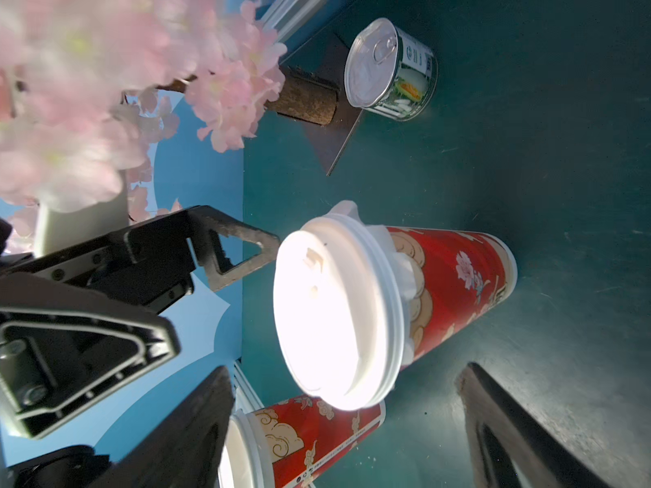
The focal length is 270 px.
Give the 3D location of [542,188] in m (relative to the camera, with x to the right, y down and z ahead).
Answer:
(0.168, -0.040, 0.202)

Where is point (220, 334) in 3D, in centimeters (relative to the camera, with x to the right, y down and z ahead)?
(-30.0, 24.1, 81.5)

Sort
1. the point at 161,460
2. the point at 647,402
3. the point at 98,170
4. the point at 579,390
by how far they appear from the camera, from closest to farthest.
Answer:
the point at 161,460
the point at 98,170
the point at 647,402
the point at 579,390

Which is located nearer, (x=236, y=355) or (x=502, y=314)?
(x=502, y=314)

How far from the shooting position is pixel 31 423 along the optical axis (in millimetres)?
126

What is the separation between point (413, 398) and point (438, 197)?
211 millimetres

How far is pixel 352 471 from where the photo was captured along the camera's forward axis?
40.3 centimetres

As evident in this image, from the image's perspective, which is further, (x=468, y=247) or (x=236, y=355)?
(x=236, y=355)

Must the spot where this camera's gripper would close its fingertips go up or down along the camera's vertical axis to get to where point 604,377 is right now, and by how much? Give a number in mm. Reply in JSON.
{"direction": "down", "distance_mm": 38}

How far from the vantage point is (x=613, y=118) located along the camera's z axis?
0.550 feet

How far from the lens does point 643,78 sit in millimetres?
156

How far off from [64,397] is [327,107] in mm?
384

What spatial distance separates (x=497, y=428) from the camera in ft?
0.246

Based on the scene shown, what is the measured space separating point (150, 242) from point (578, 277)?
0.293 meters

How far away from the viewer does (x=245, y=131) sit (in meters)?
0.192

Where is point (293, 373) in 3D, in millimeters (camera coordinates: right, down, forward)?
(-17, 67, 156)

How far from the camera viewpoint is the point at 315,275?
0.433 ft

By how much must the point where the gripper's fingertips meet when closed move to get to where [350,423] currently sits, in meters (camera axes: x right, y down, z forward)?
(0.023, 0.140, 0.216)

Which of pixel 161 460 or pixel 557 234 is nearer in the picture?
pixel 161 460

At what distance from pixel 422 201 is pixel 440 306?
0.563 ft

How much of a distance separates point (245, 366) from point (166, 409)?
235 mm

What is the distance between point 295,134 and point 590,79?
42.0cm

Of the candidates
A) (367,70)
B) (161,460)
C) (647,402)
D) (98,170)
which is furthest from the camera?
(367,70)

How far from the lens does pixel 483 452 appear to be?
0.272ft

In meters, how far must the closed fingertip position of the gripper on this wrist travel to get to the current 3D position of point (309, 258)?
0.058

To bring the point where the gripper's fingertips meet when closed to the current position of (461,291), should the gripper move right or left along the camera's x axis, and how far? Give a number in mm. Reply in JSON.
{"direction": "right", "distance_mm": 74}

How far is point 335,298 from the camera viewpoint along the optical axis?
0.403ft
